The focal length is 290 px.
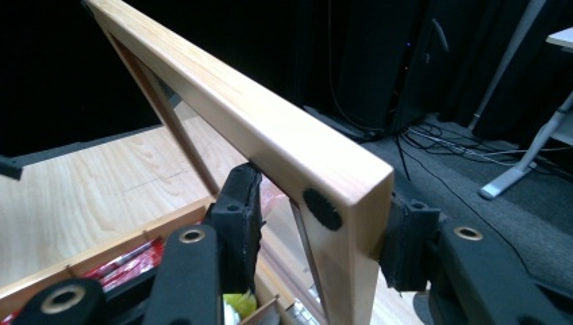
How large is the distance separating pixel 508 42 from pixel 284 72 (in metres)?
1.26

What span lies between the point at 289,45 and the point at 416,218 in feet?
5.08

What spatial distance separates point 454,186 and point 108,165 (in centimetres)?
154.3

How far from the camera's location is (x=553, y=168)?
1624mm

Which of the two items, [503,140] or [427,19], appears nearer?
[427,19]

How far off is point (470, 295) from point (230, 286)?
53 millimetres

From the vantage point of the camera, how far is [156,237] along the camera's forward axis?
0.31 meters

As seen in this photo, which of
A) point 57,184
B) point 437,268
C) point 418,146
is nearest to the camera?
point 437,268

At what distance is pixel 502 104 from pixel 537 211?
0.65 m

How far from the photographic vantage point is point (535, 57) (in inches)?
59.70

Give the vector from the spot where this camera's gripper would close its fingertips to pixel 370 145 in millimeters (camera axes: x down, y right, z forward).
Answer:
(-106, 494, 1629)

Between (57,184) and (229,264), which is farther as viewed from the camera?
(57,184)

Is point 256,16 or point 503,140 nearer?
point 256,16

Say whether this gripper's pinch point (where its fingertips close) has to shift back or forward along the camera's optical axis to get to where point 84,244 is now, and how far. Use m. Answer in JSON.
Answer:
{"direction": "forward", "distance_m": 0.260}

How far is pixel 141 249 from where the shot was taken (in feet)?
0.96

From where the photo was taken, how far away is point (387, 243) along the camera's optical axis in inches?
3.16

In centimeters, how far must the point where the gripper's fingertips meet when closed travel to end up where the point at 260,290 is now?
20.8

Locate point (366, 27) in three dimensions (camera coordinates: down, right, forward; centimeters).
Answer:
(-64.6, 38.9, 140.6)

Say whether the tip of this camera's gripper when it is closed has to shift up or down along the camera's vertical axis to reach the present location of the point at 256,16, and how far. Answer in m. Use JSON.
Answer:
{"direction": "up", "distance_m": 0.665}

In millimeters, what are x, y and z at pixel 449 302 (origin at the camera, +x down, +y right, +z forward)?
(31, 37, 65)

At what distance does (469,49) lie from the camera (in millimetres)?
1724

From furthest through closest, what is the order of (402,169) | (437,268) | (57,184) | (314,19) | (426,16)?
(402,169), (314,19), (426,16), (57,184), (437,268)

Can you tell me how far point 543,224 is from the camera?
133.0 cm

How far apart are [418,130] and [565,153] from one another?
0.75m

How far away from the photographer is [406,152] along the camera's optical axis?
67.24 inches

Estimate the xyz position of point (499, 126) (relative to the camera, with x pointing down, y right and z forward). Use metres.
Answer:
(-0.217, 1.295, 1.771)

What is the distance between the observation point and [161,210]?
1.393 feet
